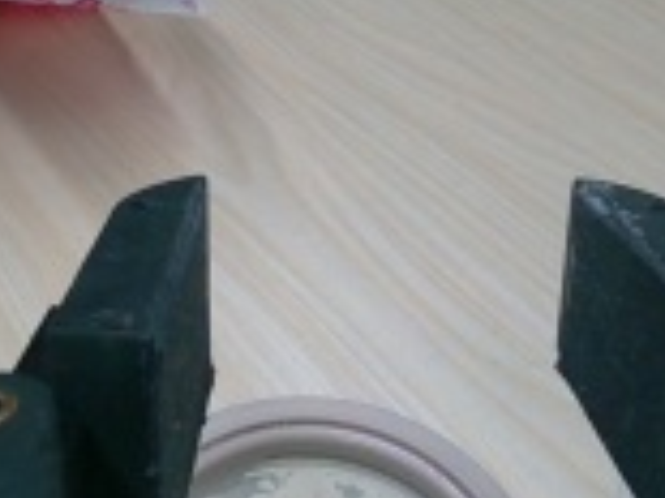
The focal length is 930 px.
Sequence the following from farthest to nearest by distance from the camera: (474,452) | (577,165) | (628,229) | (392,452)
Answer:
1. (577,165)
2. (474,452)
3. (392,452)
4. (628,229)

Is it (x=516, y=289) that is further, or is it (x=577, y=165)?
(x=577, y=165)

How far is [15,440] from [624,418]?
0.186 ft

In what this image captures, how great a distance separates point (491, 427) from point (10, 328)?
0.155 meters

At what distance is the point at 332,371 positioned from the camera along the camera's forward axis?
29.8 cm

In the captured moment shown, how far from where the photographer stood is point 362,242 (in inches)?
13.40

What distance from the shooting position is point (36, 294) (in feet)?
1.016

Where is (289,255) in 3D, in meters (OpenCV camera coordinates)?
(-0.016, 0.002, 0.332)

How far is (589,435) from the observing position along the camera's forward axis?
0.288 meters

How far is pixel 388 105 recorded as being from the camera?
0.404 m

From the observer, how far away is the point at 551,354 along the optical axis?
310 millimetres

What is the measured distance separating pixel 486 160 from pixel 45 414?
0.327 meters

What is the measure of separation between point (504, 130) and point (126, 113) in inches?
6.28

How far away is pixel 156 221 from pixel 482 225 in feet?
0.886

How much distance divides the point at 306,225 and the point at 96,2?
12.7 cm

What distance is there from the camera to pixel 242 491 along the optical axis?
0.568 feet

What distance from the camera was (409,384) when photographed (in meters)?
0.296

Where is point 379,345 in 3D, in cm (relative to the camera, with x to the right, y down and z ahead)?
(1.5, 3.1, 30.7)

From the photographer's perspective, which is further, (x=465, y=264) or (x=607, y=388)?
(x=465, y=264)

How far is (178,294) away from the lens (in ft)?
0.270

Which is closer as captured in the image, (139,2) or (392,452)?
(392,452)

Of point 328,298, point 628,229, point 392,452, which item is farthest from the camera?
point 328,298

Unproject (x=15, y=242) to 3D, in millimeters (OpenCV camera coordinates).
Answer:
(-112, -3, 326)
